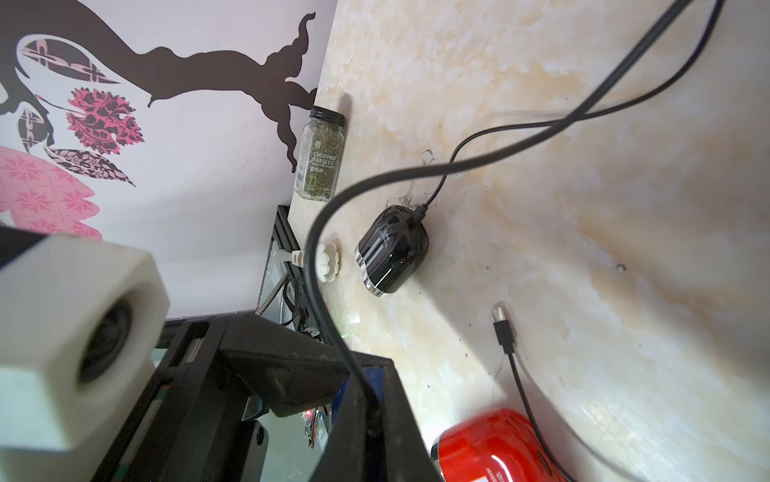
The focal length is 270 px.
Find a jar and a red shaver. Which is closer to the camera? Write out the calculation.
Jar: pixel (319, 158), depth ≈ 33.6 cm
Red shaver: pixel (492, 446), depth ≈ 14.0 cm
Compare the depths: 14.0 < 33.6
Closer to the camera: red shaver
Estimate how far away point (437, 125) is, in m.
0.220
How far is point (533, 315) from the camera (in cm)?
15.4
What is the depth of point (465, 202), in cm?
19.4
